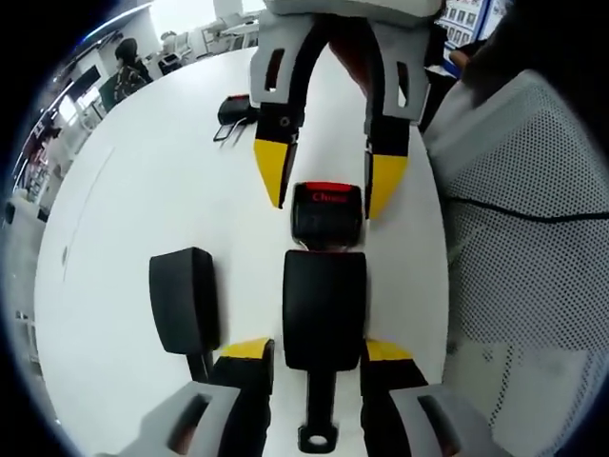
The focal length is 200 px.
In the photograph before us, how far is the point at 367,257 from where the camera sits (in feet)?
0.498

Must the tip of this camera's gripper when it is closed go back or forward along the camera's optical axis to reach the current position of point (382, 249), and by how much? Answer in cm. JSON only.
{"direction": "forward", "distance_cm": 3.8}

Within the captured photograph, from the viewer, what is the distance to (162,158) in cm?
19.5

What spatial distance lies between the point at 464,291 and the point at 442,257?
48mm

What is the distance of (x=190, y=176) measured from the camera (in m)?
0.181

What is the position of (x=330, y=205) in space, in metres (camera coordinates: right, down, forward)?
(0.012, -0.025, 0.133)

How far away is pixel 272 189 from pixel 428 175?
0.164m

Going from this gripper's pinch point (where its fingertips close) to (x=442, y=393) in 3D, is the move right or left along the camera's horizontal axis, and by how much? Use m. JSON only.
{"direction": "right", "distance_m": 0.041}

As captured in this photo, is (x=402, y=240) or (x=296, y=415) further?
(x=402, y=240)

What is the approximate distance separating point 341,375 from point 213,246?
143mm

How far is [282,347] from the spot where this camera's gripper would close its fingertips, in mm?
33

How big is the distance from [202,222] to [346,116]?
203 mm

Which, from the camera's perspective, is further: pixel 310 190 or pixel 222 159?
pixel 222 159

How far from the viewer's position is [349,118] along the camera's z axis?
209 mm

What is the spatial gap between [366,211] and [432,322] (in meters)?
0.104

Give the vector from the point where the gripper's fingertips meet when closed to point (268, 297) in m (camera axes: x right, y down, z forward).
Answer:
(-0.036, -0.019, 0.026)

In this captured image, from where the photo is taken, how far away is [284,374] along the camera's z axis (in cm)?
12.2

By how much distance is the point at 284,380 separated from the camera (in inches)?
4.76

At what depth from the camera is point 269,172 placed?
0.390ft

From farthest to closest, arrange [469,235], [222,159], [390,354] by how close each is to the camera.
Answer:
[222,159]
[469,235]
[390,354]

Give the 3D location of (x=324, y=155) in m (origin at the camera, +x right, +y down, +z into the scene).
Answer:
(0.012, -0.087, 0.186)

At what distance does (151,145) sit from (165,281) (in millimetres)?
248

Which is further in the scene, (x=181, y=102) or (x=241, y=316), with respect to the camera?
(x=181, y=102)

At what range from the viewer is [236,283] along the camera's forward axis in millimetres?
145

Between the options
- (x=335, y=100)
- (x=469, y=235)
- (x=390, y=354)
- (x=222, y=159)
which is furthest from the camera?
(x=335, y=100)

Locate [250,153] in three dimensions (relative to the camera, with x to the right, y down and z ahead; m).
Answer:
(-0.064, -0.093, 0.188)

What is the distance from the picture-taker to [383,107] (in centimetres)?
8.8
